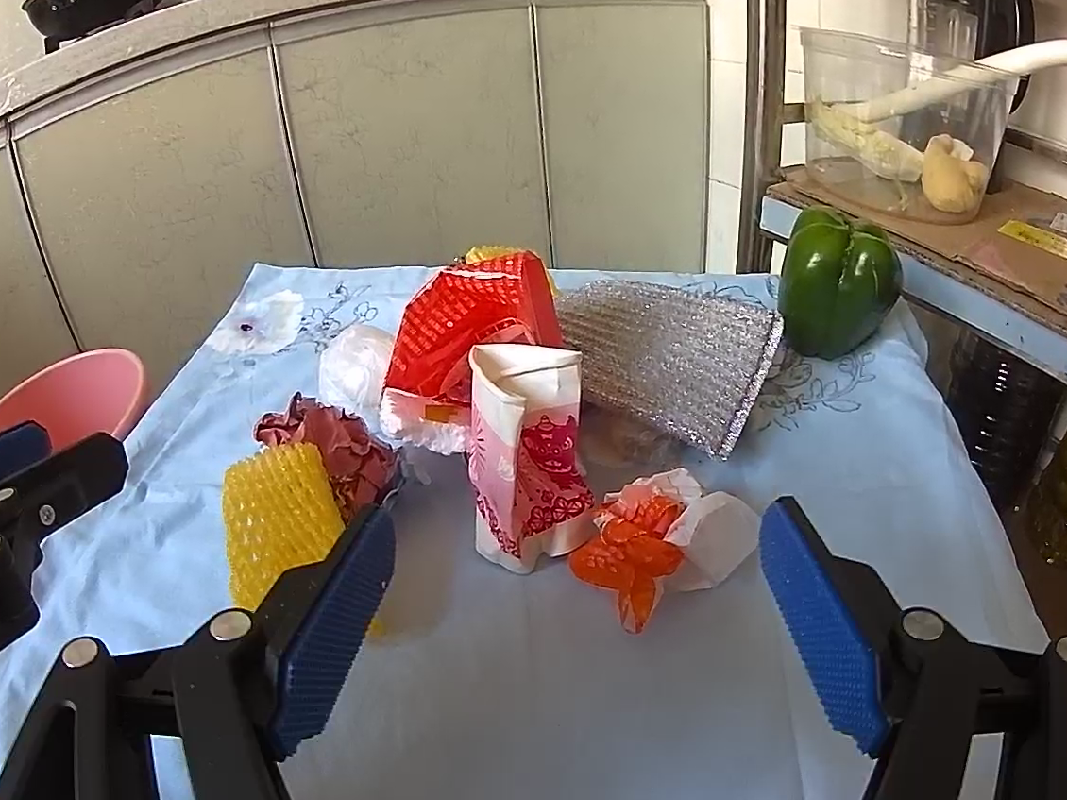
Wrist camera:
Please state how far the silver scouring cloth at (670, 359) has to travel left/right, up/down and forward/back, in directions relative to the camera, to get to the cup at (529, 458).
left: 6.4 cm; down: 3.8 cm; back: 5.3 cm
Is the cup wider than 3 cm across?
yes
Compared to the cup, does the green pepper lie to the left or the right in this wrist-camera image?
right
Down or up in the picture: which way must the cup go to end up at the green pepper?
up
